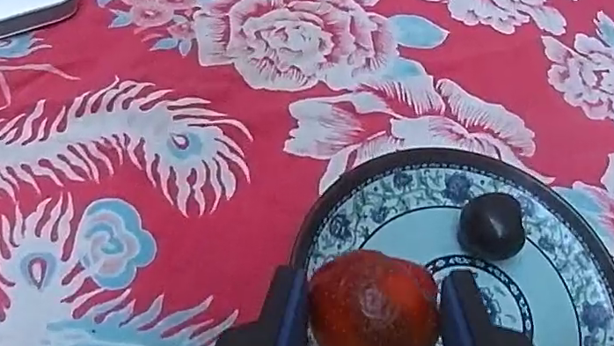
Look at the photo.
**hey, quick one: which side does the blue-patterned plate at pixel 577,248 need to scoot toward to be centred horizontally in the picture?**
left

**If the dark plum is the reference, is the red fruit at pixel 375,314 closer to the camera or farther away?**
closer

**So in this shot, is the dark plum right or left of the red fruit at pixel 375,314?**
right

**Horizontal position check: is the blue-patterned plate at pixel 577,248 right or left of the red floral cloth at pixel 128,160 in the image?**
right

**In the image, is the red floral cloth at pixel 128,160 down or up with respect to the red fruit at pixel 375,314?**
up

